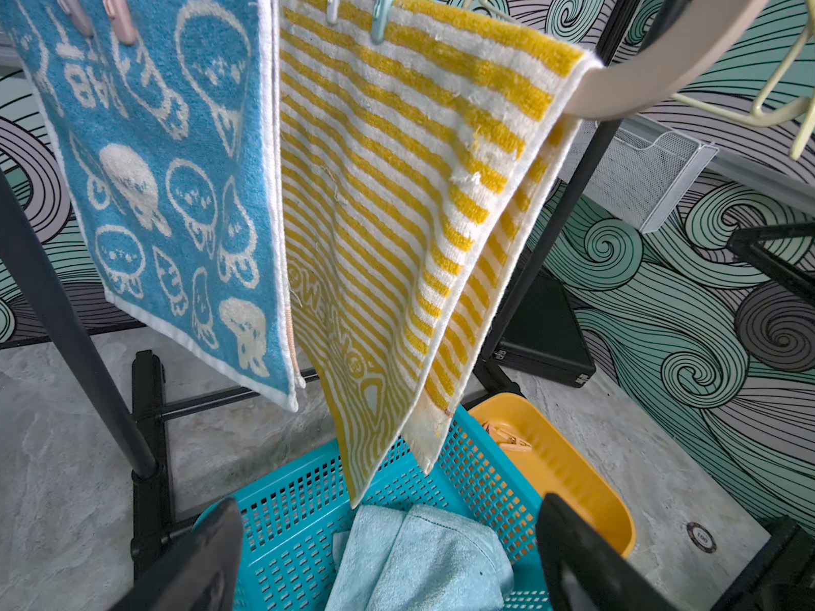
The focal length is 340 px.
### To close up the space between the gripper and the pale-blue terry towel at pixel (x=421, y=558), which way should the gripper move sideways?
Right.

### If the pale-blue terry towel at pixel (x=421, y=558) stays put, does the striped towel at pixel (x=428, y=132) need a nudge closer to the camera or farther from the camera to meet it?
Farther.

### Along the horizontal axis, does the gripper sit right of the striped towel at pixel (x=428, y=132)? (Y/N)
N.

